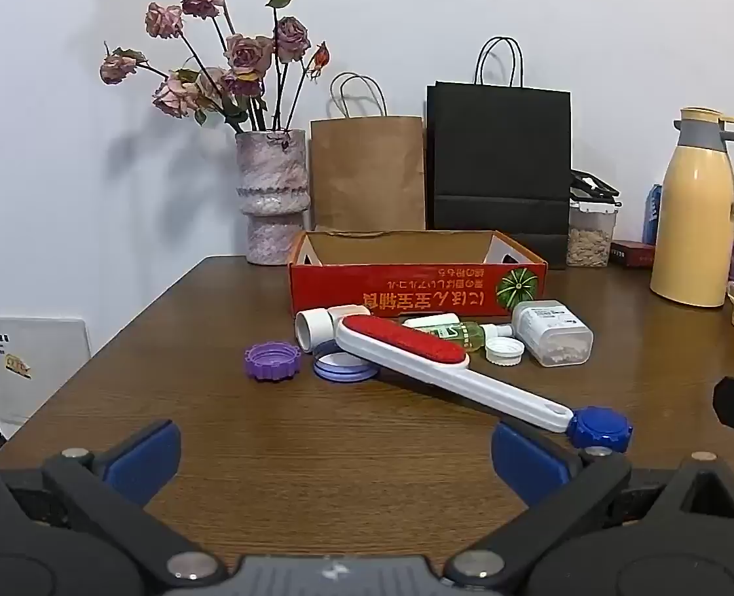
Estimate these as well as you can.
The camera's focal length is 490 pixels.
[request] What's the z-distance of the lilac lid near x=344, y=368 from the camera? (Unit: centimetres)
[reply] 45.7 cm
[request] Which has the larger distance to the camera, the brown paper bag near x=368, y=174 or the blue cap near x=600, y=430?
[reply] the brown paper bag
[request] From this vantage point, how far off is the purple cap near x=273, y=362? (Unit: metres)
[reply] 0.456 m
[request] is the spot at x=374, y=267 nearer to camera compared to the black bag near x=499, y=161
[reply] yes
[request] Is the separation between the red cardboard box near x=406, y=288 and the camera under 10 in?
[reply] no
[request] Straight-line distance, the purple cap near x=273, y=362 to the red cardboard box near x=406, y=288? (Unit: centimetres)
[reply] 21.6 cm
